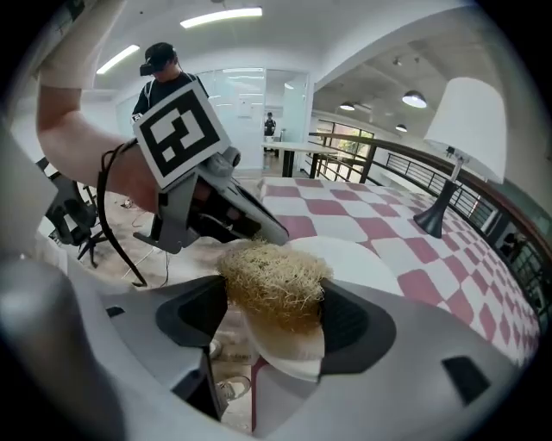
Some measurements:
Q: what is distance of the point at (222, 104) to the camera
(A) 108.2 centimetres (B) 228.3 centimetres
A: B
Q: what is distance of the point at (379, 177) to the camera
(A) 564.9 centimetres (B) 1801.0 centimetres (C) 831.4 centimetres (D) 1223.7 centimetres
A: A
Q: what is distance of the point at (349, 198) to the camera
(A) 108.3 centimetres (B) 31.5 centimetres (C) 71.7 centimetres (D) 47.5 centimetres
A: B
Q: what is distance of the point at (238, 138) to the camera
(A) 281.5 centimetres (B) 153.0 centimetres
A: A
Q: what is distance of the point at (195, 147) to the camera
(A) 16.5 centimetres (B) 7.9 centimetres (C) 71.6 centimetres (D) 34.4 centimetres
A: B
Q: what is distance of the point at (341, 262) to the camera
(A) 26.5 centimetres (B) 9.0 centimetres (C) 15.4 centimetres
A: C
